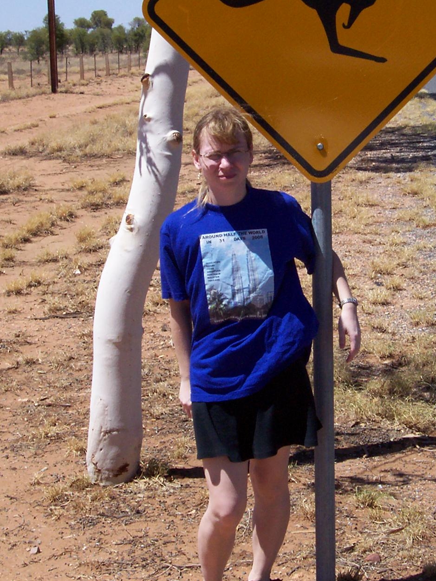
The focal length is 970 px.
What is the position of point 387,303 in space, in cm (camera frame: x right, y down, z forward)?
(128, 10, 723)

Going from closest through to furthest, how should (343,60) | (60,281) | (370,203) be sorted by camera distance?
(343,60) → (60,281) → (370,203)

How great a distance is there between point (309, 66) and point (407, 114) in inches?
816

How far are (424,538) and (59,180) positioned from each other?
1334 cm

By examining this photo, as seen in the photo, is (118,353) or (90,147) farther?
(90,147)

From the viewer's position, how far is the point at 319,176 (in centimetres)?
286

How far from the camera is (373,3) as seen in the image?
9.12ft

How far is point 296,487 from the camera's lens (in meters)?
4.29

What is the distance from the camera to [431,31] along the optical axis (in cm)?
279

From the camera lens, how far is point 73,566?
3.79 m

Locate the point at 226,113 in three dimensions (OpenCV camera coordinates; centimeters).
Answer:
(3, -54, 296)

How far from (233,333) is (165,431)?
229cm

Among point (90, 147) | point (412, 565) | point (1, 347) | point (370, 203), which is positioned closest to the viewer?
point (412, 565)

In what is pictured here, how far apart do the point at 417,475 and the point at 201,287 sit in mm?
1790

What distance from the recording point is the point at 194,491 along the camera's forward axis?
14.6ft

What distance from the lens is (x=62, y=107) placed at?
33347 mm

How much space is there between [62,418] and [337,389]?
1512mm

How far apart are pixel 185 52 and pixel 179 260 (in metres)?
0.63

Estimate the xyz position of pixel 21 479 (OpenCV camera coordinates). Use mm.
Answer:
(-905, 872, 4623)

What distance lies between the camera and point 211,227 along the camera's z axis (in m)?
2.98

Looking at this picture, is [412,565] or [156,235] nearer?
[412,565]

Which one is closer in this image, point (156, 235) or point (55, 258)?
point (156, 235)

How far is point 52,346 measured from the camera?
6901 millimetres
